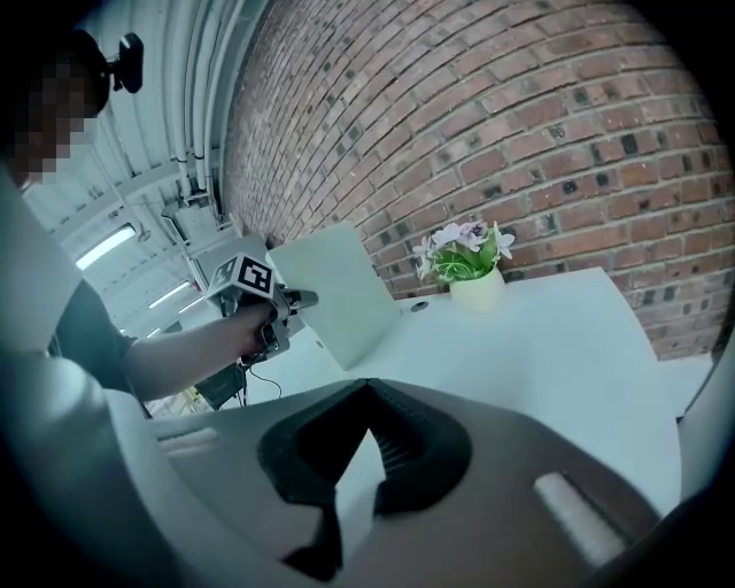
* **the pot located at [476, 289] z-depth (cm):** 32.0
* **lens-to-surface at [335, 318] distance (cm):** 40.0
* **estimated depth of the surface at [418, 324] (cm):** 43.2
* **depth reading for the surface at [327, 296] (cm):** 39.4
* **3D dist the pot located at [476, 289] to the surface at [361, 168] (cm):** 50.2
